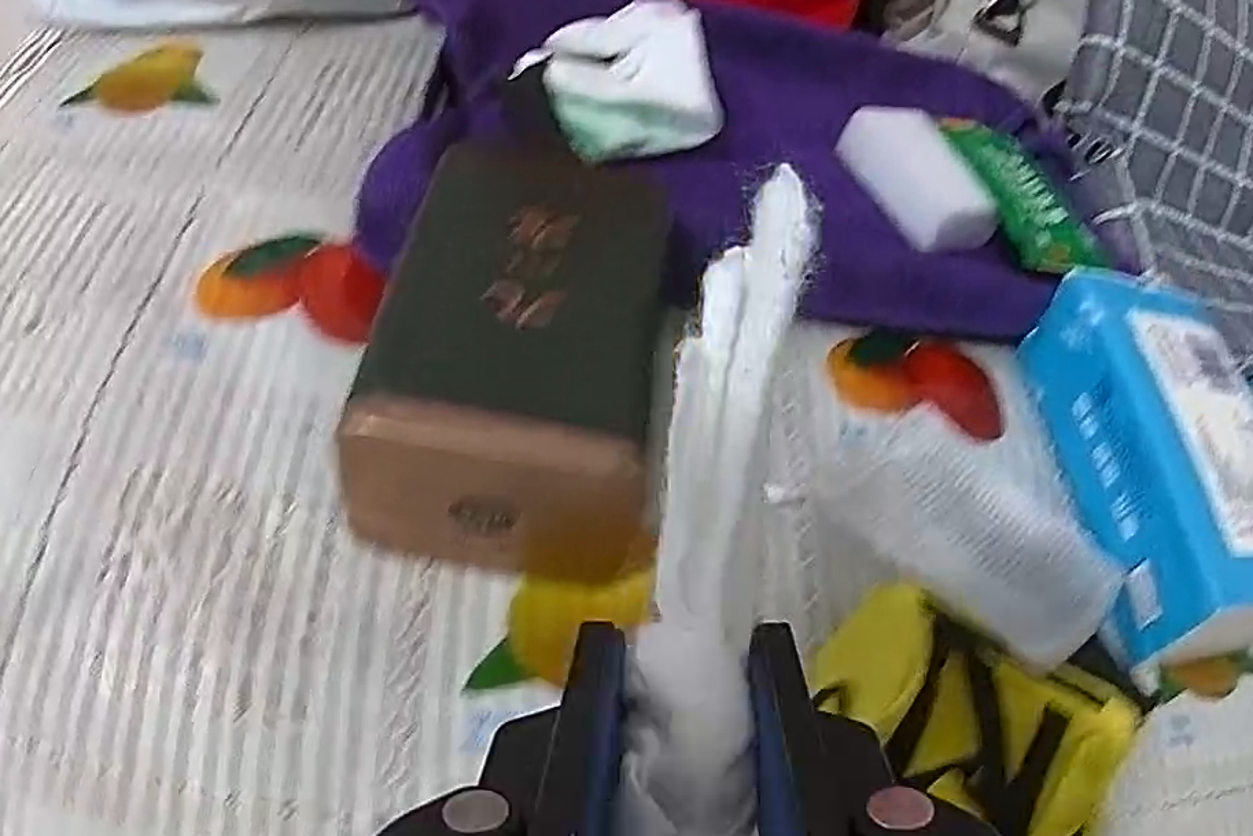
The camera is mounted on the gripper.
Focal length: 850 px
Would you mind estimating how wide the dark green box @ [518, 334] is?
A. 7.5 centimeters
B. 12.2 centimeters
A.
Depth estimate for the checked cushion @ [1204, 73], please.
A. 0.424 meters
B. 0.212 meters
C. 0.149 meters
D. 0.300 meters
A.
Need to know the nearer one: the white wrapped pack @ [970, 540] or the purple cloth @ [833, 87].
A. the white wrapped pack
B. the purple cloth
A.
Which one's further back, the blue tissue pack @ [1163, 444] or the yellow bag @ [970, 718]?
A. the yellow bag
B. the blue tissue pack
B.
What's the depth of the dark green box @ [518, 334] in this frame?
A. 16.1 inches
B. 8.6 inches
B.
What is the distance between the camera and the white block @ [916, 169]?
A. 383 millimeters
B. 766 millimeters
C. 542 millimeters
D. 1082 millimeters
A.
